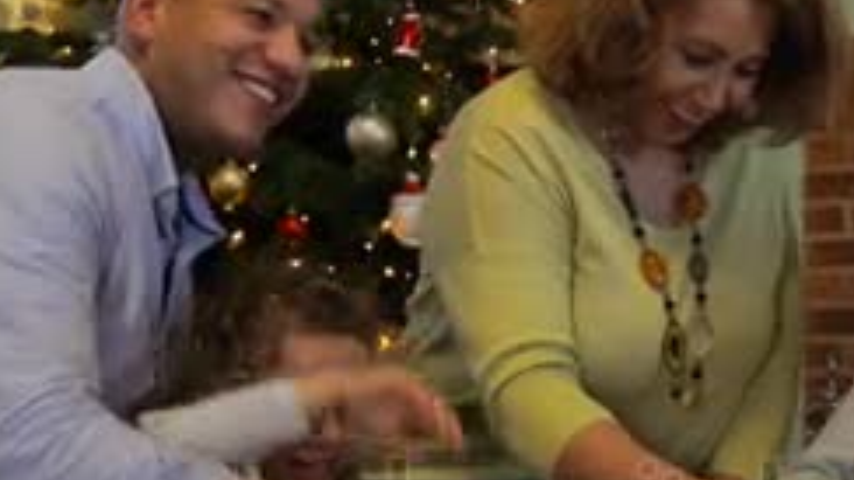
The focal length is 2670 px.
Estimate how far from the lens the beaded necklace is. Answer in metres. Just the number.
2.94
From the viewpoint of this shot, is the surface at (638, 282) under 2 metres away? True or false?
False
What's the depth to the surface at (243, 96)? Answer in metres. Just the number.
2.74
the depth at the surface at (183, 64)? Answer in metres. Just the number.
2.69
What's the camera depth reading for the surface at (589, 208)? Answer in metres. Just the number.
2.90
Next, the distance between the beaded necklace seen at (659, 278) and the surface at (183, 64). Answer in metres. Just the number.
0.58
